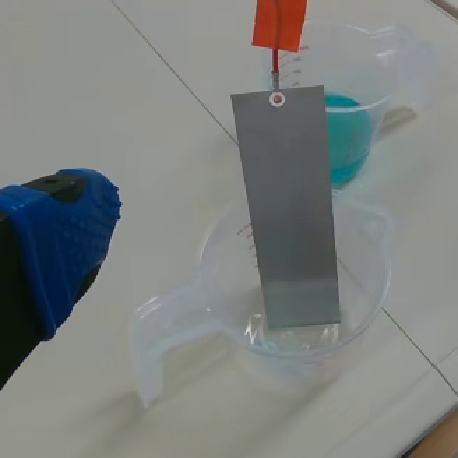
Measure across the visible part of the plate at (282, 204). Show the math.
Physical span ≈ 4.4 cm
Edges: (249, 213), (331, 204)
Span in the image = sqrt((331 - 249)^2 + (213 - 204)^2) = 82 px
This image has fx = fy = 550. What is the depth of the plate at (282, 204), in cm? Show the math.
Depth = focal length * physical span / span in the image = 550 * 4.4 / 82 = 29.5 cm
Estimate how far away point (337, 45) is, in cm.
40.4
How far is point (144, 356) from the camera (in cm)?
31.8
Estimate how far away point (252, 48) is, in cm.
49.2
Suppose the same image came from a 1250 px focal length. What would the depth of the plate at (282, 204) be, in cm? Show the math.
Depth = focal length * physical span / span in the image = 1250 * 4.4 / 82 = 67.1 cm
